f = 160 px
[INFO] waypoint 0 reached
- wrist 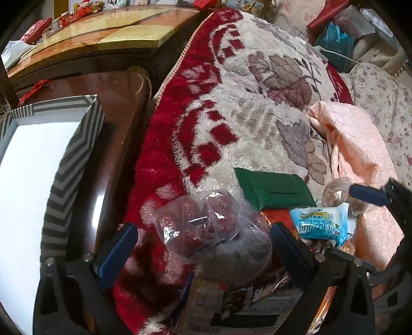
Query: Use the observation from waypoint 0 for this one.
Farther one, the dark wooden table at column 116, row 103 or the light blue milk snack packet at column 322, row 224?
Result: dark wooden table
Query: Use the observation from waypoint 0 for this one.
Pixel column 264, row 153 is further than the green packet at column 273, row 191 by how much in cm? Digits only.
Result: 3.9
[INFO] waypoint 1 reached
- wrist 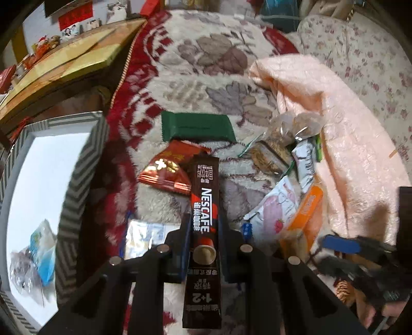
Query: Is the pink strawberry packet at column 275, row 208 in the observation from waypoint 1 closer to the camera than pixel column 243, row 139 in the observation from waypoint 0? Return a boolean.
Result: true
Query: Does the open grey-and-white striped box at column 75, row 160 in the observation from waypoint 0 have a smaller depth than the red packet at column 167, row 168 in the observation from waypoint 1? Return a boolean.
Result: true
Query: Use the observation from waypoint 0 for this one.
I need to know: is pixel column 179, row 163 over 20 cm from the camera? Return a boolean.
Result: false
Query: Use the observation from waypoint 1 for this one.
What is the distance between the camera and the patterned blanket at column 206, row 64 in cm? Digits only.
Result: 30.7
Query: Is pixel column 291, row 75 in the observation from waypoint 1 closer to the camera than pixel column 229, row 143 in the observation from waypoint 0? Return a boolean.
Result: false
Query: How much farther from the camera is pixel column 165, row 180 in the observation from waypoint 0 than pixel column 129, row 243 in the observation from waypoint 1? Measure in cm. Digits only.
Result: 2.6
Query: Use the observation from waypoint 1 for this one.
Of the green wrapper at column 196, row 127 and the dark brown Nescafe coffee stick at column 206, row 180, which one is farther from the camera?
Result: green wrapper
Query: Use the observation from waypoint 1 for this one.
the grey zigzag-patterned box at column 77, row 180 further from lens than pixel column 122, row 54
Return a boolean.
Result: false
